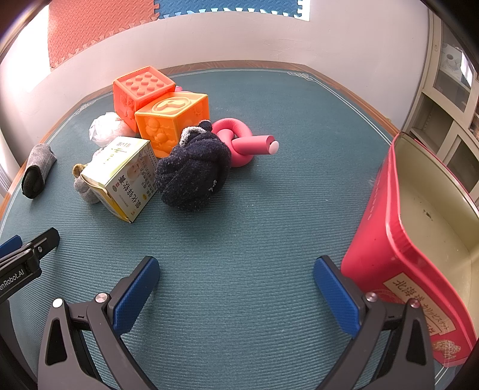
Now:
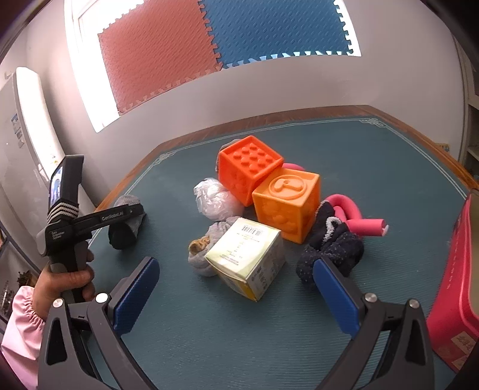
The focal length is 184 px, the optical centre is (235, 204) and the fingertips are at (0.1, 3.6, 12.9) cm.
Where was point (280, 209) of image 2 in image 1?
[160, 126]
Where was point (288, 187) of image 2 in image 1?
[171, 105]
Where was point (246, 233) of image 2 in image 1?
[118, 147]
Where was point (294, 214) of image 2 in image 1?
[171, 130]
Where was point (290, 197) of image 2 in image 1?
[168, 112]
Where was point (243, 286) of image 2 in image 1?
[108, 199]
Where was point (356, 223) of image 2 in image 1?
[241, 141]
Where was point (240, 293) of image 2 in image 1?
[115, 213]
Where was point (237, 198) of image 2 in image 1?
[129, 125]
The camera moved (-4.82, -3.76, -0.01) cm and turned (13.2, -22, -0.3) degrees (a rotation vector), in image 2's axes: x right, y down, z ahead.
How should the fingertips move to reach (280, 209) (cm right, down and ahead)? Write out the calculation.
Same point in image 1: (160, 126)
Lens distortion: too large to triangulate
Depth ~ 16.8 cm
Right of the camera = (x - centre x) * depth / focal length = (280 - 235) * 16.8 / 184 = 4.1 cm
Down from the camera = (y - centre y) * depth / focal length = (209 - 204) * 16.8 / 184 = 0.5 cm
Offset = (right, down, depth) - fingertips = (4.1, 0.5, 16.8) - (0.1, 3.6, 12.9) = (4.0, -3.1, 3.9) cm
Is that point where the fingertips would close? no
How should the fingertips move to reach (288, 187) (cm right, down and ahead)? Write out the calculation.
Same point in image 1: (171, 105)
Lens distortion: too large to triangulate
Depth ~ 17.4 cm
Right of the camera ~ 5.2 cm
Down from the camera ~ -1.6 cm
Offset = (right, down, depth) - fingertips = (5.2, -1.6, 17.4) - (0.1, 3.6, 12.9) = (5.1, -5.2, 4.5) cm
Is that point where the fingertips would close? no
